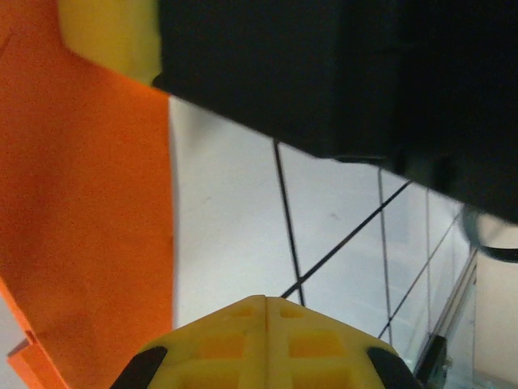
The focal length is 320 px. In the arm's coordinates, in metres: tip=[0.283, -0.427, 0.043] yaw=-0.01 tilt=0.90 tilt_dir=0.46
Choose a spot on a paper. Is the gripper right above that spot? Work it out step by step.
Paper: at (82, 244)
Where the gripper would land: (198, 286)
Gap right in the image: about -0.038 m
Gap up in the image: about 0.023 m
Image right, in the arm's axes = (cos(yaw), sin(yaw)) = (cos(-0.01), sin(-0.01)) = (1.000, -0.010)
Image up, in the arm's axes = (-sin(yaw), cos(yaw)) = (0.010, 1.000)
Move = gap right * image right + gap up * image up = -0.038 * (1.000, -0.010) + 0.023 * (0.010, 1.000) = (-0.038, 0.023) m
Target = tip + move = (0.283, -0.427) + (-0.038, 0.023) = (0.245, -0.404) m
Distance to move = sqrt((-0.038)^2 + 0.023^2) = 0.044 m
Lined up (within 0.02 m)? 0.044 >= 0.02, so no
